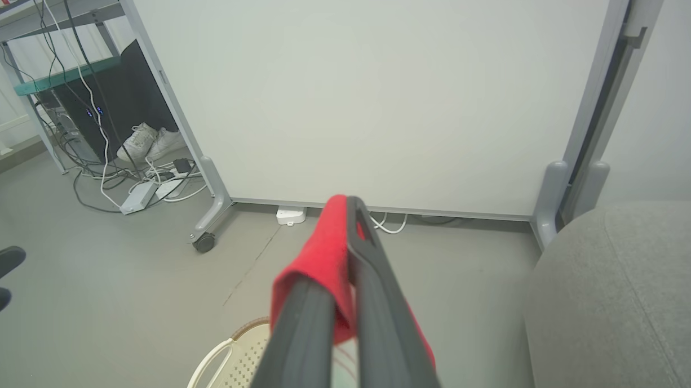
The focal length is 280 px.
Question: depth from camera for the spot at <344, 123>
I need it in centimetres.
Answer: Close to 67.1 centimetres.

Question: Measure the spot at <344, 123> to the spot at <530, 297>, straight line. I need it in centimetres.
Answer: Around 51.0 centimetres, point to point.

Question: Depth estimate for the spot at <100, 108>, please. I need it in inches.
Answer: The spot at <100, 108> sits about 53.7 inches away.

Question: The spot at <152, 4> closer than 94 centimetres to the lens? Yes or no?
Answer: yes

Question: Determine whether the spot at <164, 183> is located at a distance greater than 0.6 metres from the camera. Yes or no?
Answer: yes

